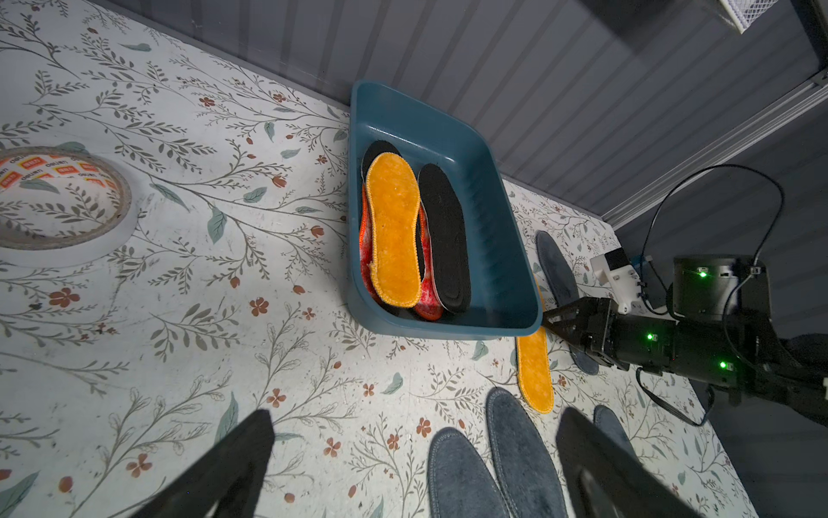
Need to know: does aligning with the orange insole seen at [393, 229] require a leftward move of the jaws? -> Yep.
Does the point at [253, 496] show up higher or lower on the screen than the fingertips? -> The point at [253, 496] is lower in the 2D image.
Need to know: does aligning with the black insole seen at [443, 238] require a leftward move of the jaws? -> Nope.
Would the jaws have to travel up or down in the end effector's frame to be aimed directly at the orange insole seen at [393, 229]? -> It's down.
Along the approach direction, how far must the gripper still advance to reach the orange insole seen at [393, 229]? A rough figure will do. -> It's 261 mm.
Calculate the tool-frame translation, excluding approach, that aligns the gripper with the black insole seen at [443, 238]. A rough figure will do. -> Go 40 mm right and 68 mm down.
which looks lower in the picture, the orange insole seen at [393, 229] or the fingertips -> The fingertips are lower in the picture.
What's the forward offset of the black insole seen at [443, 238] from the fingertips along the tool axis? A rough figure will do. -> 303 mm forward.
